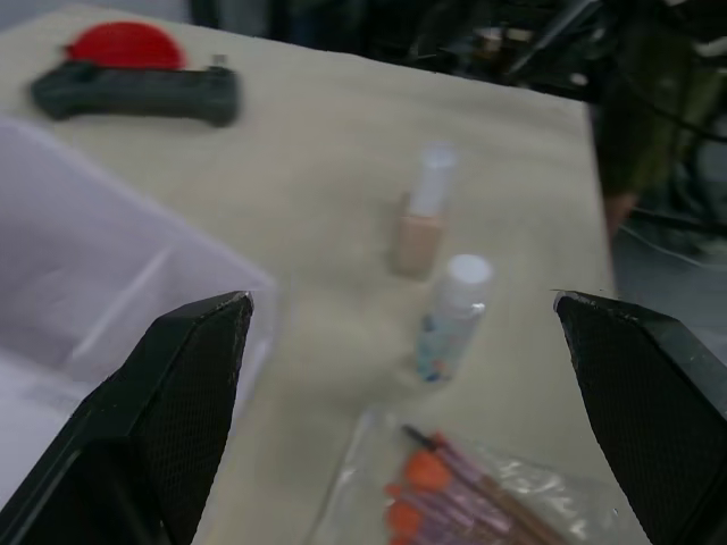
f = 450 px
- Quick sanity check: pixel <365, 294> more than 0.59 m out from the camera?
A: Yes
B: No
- B: No
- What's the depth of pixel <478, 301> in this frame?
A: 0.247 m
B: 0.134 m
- A: 0.247 m
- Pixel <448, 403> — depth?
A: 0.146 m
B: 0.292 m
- B: 0.292 m
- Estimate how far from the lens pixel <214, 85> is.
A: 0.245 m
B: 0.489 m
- B: 0.489 m
